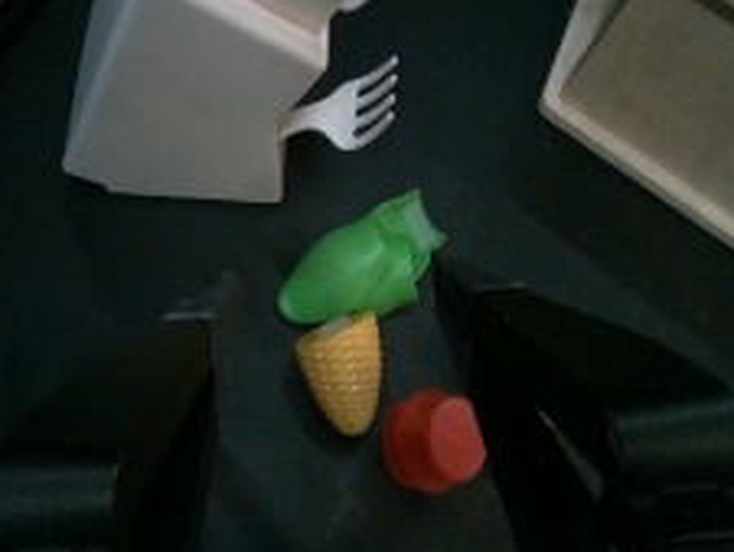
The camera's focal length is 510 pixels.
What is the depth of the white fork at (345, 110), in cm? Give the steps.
Physical span ≈ 2.3 cm
Opposite edges: (335, 91), (364, 146)
Span in pixels = sqrt((364 - 335)^2 + (146 - 91)^2) = 62 px
Distance from the camera = focal length * physical span / span in pixels = 510 * 2.3 / 62 = 18.9 cm
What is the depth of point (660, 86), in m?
0.236
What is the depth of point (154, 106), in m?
0.194
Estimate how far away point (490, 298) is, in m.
0.111
